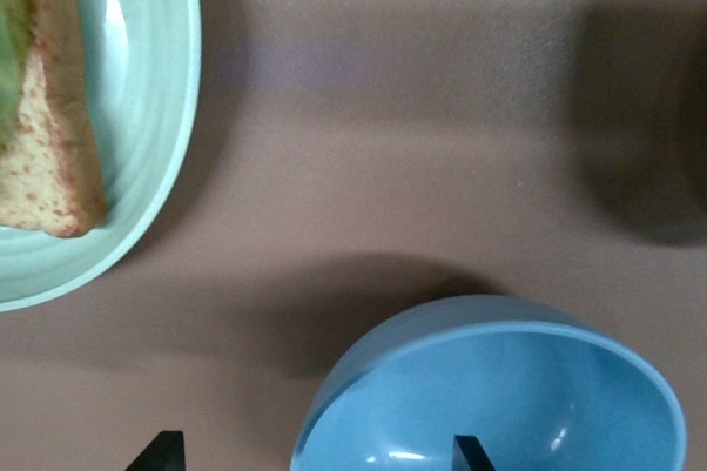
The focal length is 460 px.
To put the bowl at (x=531, y=399) where the plate at (x=145, y=140) is, should it go right or left in the photo? Answer: left
which way does the bowl at (x=531, y=399) move in the image to get to the plate at (x=145, y=140), up or down? Answer: up
